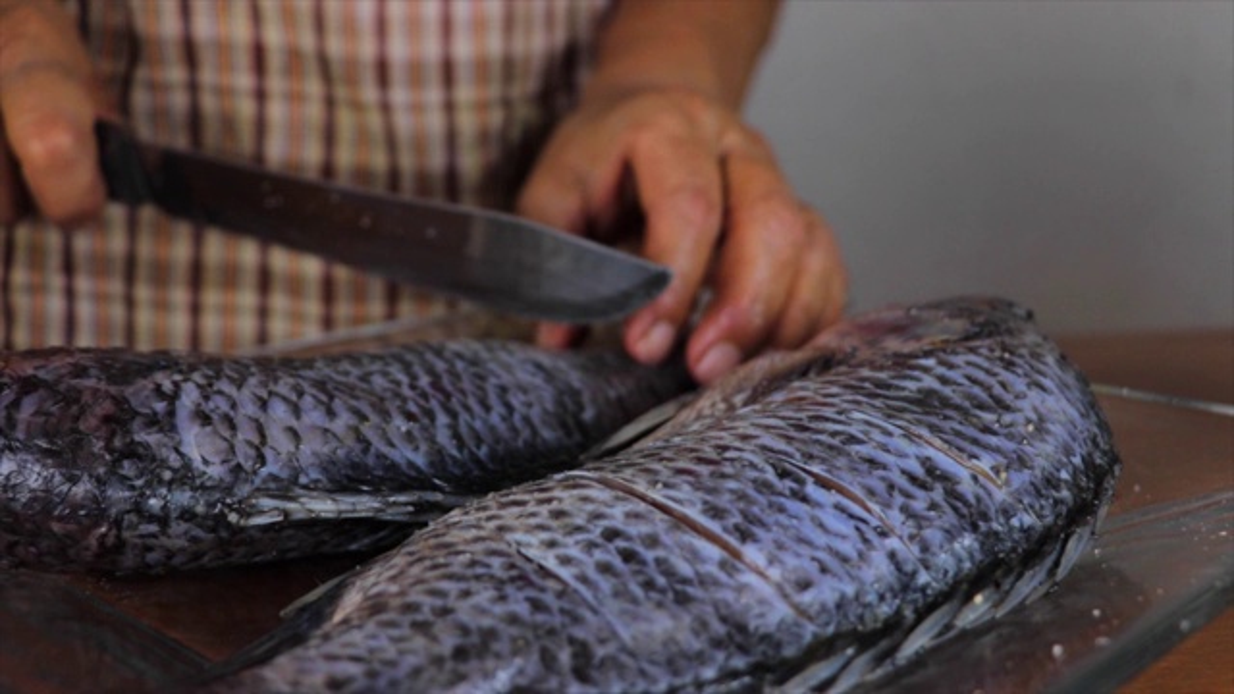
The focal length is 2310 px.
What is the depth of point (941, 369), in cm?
62.3
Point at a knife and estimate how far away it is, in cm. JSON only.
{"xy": [388, 234], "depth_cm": 78.1}
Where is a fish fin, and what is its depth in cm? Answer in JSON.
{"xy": [342, 506], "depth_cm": 59.9}
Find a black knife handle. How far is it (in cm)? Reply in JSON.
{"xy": [122, 164], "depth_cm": 80.4}
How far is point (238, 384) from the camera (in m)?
0.623
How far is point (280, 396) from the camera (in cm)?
62.7
